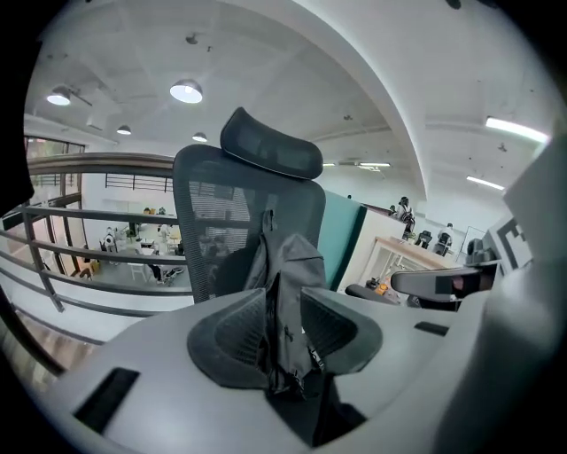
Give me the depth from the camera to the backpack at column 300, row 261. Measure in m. Depth: 0.321 metres.
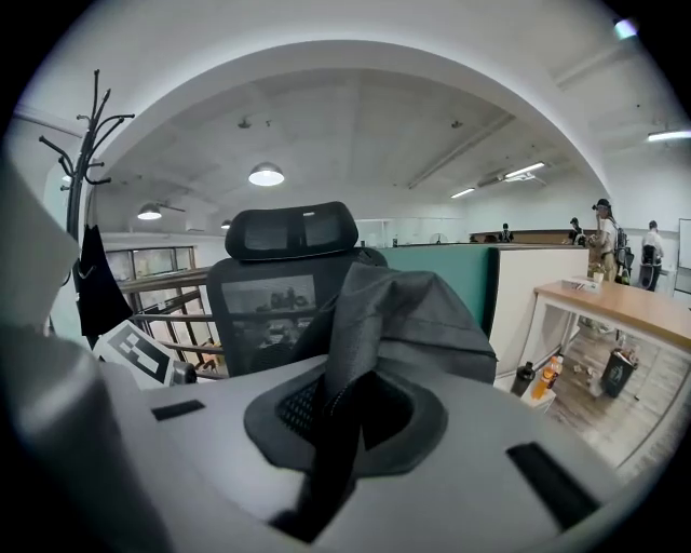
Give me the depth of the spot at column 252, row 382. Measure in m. Depth: 0.061 metres.
